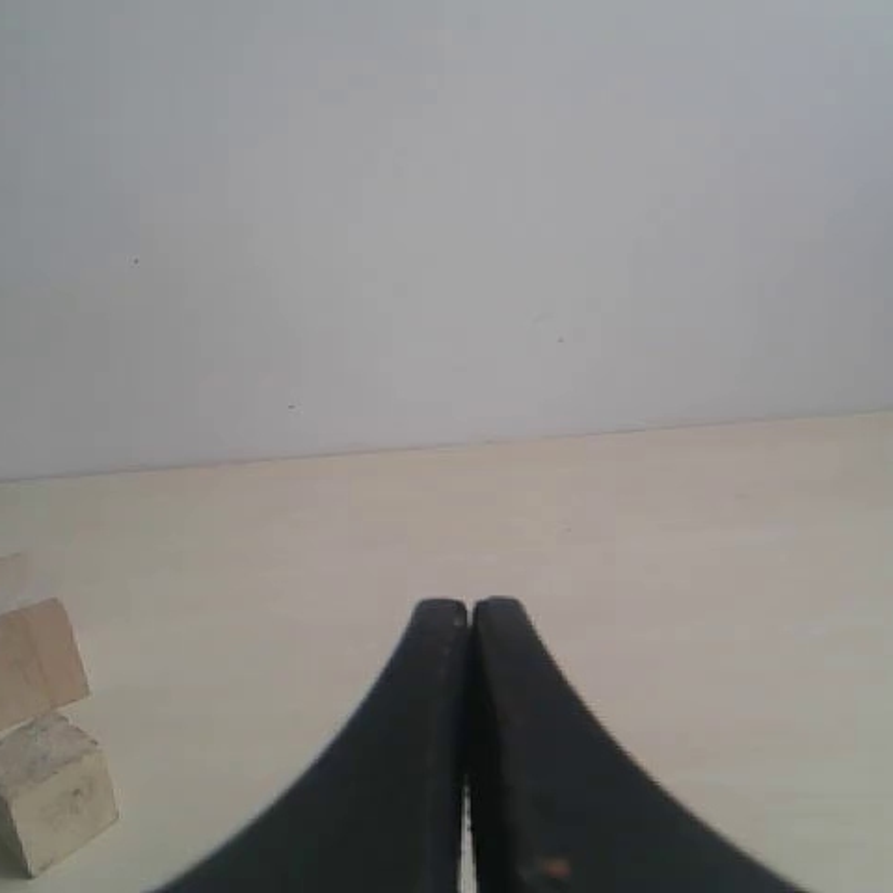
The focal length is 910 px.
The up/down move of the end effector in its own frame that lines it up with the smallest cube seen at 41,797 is 19.2 cm down.
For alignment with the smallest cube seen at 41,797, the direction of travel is left.
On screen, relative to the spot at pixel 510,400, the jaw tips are lower.
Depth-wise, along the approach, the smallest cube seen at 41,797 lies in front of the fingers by 18.5 cm.
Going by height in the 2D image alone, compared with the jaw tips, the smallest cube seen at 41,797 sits lower.
